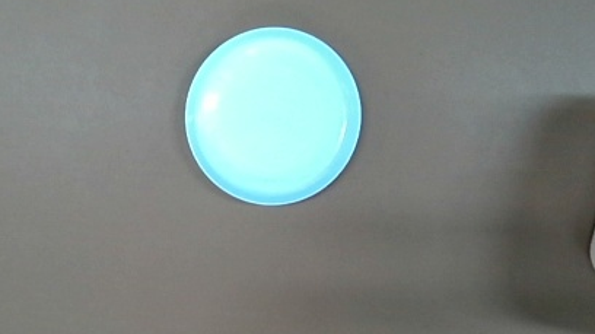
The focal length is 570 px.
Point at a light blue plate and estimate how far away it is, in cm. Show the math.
Pixel: (271, 102)
Opposite edges: (273, 28), (273, 204)
Size in the image = 204 - 28 = 176 px
Physical size ≈ 18.6 cm
Distance from the camera = focal length · physical size / size in the image = 570 · 18.6 / 176 = 60.2 cm
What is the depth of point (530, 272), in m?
0.63
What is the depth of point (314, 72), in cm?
59.9
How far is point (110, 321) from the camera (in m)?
0.66
